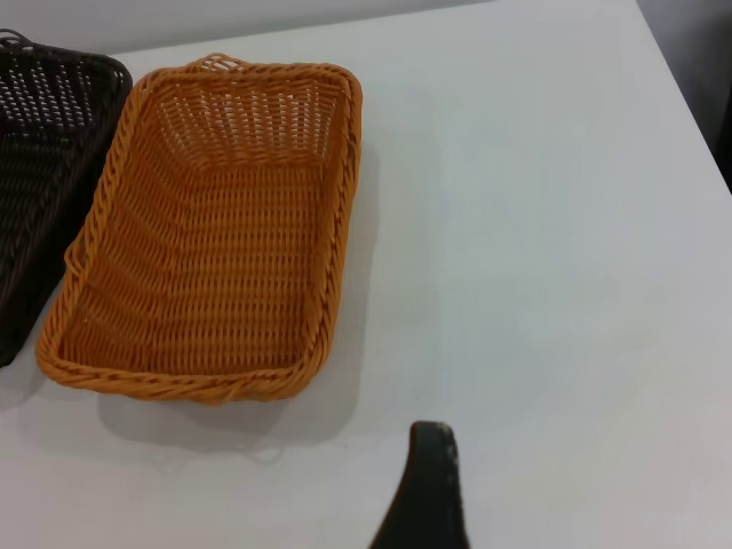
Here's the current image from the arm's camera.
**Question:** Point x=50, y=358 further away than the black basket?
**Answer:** no

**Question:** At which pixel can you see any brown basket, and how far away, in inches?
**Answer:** x=206, y=264, 23 inches

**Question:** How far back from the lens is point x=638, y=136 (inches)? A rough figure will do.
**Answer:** Looks like 24 inches.

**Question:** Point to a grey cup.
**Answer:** I can't find the grey cup in this picture.

